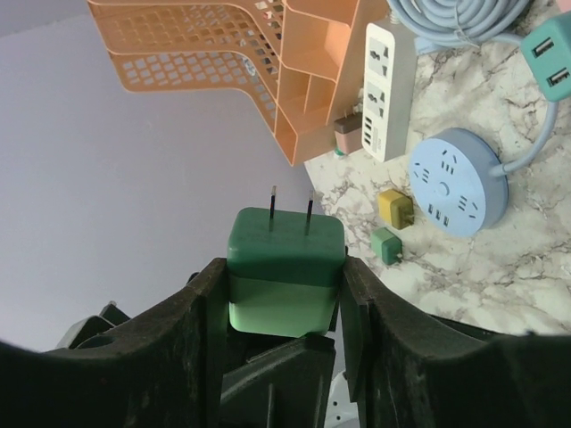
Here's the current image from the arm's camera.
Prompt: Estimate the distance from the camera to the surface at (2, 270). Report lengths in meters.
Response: about 0.724 m

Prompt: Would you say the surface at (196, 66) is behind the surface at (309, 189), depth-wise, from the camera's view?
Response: no

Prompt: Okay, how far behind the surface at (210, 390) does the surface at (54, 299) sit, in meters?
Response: about 0.630 m

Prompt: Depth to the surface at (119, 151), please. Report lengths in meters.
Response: about 0.781 m

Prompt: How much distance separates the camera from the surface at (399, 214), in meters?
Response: about 0.499 m

